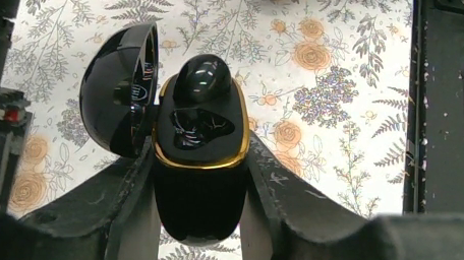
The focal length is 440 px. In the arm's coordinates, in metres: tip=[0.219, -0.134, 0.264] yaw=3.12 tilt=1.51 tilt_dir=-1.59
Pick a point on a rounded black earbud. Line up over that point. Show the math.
Rounded black earbud: at (203, 84)
Going straight down, the gripper lands at: (200, 138)
Gap right in the image: about 0.002 m
Gap up in the image: about -0.007 m (measured parallel to the ground, though from here the point appears above the landing spot)
Image right, in the arm's axes = (cos(yaw), sin(yaw)) = (cos(3.12), sin(3.12)) = (-1.000, 0.022)
Image up, in the arm's axes = (-sin(yaw), cos(yaw)) = (-0.022, -1.000)
Move = gap right * image right + gap up * image up = 0.002 * (-1.000, 0.022) + (-0.007) * (-0.022, -1.000) = (-0.002, 0.007) m
Goal = tip + move = (0.219, -0.134) + (-0.002, 0.007) = (0.217, -0.127) m
Length of the move = sqrt((-0.002)^2 + 0.007^2) = 0.007 m
Lined up before moving (within 0.02 m)? 0.007 < 0.02, so yes
